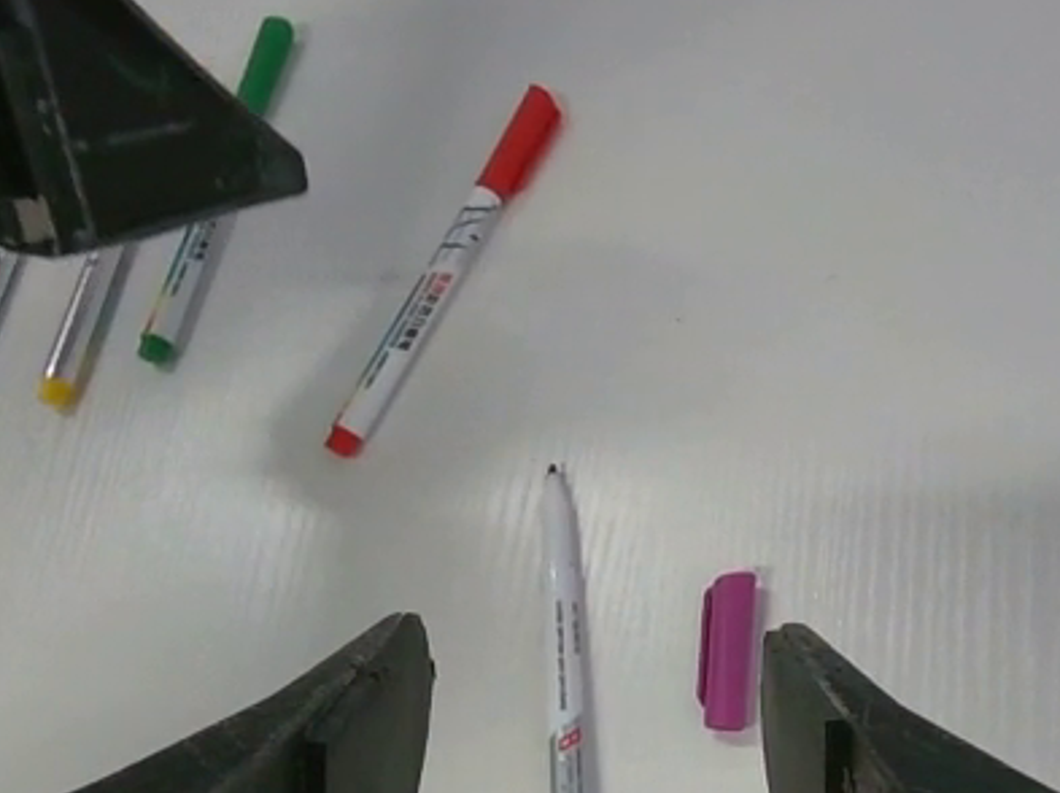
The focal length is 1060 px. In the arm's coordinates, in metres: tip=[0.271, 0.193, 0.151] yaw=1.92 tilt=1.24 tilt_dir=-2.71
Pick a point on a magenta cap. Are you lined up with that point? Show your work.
Magenta cap: at (732, 602)
Spot straight below the gripper: (760, 760)
Error right in the image ≈ -0.004 m
Error up in the image ≈ 0.041 m
Image right, in the arm's axes = (cos(yaw), sin(yaw)) = (cos(1.92), sin(1.92)) = (-0.342, 0.940)
Image up, in the arm's axes = (-sin(yaw), cos(yaw)) = (-0.940, -0.342)
Move = error right × image right + error up × image up = -0.004 × (-0.342, 0.940) + 0.041 × (-0.940, -0.342) = (-0.037, -0.018) m
Target = tip + move = (0.271, 0.193) + (-0.037, -0.018) = (0.234, 0.175) m
Distance to move = √((-0.037)² + (-0.018)²) = 0.041 m
Lined up (within 0.02 m)? 0.041 ≥ 0.02, so no
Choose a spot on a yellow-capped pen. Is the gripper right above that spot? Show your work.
Yellow-capped pen: at (71, 349)
Spot straight below the gripper: (760, 760)
Error right in the image ≈ -0.235 m
Error up in the image ≈ 0.147 m
Image right, in the arm's axes = (cos(yaw), sin(yaw)) = (cos(1.92), sin(1.92)) = (-0.342, 0.940)
Image up, in the arm's axes = (-sin(yaw), cos(yaw)) = (-0.940, -0.342)
Move = error right × image right + error up × image up = -0.235 × (-0.342, 0.940) + 0.147 × (-0.940, -0.342) = (-0.058, -0.271) m
Target = tip + move = (0.271, 0.193) + (-0.058, -0.271) = (0.213, -0.078) m
Distance to move = √((-0.058)² + (-0.271)²) = 0.277 m
Lined up (within 0.02 m)? 0.277 ≥ 0.02, so no
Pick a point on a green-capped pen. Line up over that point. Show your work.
Green-capped pen: at (163, 335)
Spot straight below the gripper: (760, 760)
Error right in the image ≈ -0.197 m
Error up in the image ≈ 0.147 m
Image right, in the arm's axes = (cos(yaw), sin(yaw)) = (cos(1.92), sin(1.92)) = (-0.342, 0.940)
Image up, in the arm's axes = (-sin(yaw), cos(yaw)) = (-0.940, -0.342)
Move = error right × image right + error up × image up = -0.197 × (-0.342, 0.940) + 0.147 × (-0.940, -0.342) = (-0.071, -0.235) m
Target = tip + move = (0.271, 0.193) + (-0.071, -0.235) = (0.200, -0.042) m
Distance to move = √((-0.071)² + (-0.235)²) = 0.245 m
Already lined up (within 0.02 m)? 0.245 ≥ 0.02, so no
